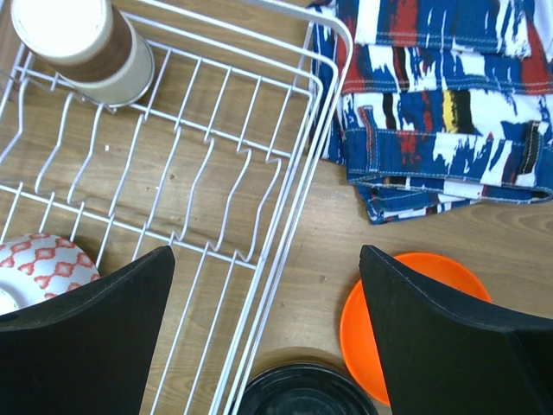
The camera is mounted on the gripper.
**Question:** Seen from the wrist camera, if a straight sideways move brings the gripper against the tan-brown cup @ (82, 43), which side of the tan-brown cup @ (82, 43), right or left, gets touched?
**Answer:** right

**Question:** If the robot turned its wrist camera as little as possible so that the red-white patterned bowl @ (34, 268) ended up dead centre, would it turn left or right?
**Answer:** left

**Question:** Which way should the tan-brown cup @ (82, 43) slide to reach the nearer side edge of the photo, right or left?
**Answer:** left

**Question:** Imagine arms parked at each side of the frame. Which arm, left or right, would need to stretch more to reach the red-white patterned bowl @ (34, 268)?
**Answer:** right

